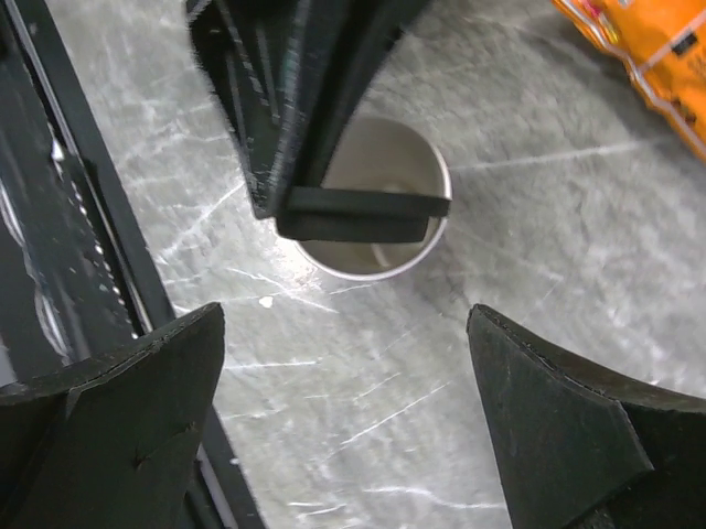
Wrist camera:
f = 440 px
What depth would a depth sensor at the camera report for pixel (x=169, y=166)? No need to be exact.
35 centimeters
Which lies at the greater depth: pixel (x=644, y=202) or pixel (x=252, y=267)?
pixel (x=252, y=267)
Estimate the distance from the camera to pixel (x=308, y=439). No need to be exact.
31 centimeters
Would you say pixel (x=440, y=431) sits under 10 centimeters away from the camera?
no
How far are pixel (x=644, y=202) and pixel (x=440, y=431) from each other? No need to be exact.
20 centimeters
please estimate depth for pixel (x=419, y=388)
No need to be exact.
30 centimeters
